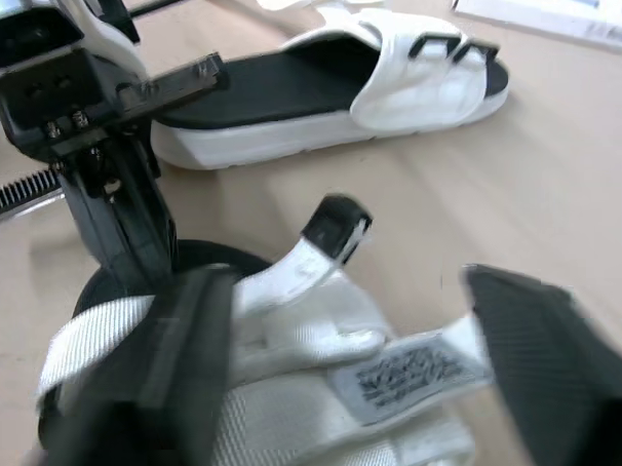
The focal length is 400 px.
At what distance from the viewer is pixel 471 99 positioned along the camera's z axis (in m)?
0.287

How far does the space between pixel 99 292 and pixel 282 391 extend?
0.300ft

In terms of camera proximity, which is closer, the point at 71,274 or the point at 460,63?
the point at 71,274

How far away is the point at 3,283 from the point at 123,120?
0.324 ft

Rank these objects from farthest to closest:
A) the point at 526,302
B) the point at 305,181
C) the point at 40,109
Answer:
the point at 305,181, the point at 40,109, the point at 526,302

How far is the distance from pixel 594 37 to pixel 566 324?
1.718ft

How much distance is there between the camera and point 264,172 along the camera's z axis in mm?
245

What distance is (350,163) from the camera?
0.264m

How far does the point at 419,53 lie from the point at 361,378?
202mm

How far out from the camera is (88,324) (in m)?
0.103

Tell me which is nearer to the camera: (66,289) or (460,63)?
(66,289)

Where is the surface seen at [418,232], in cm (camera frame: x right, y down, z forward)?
(6.2, 0.0, 23.2)

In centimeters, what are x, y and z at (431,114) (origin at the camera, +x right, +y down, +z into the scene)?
(8.3, -8.2, 27.8)

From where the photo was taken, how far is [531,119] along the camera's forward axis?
1.104 feet

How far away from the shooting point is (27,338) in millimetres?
164

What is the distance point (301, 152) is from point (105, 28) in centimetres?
13.2

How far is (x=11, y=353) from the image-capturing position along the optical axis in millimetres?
159

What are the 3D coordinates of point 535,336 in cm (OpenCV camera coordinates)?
(4.2, 1.9, 7.5)

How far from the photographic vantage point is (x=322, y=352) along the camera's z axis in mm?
111

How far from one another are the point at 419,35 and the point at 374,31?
0.098ft

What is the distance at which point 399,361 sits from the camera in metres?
0.117

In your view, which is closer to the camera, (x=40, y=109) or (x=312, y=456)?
(x=312, y=456)

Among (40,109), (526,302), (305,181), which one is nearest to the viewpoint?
(526,302)
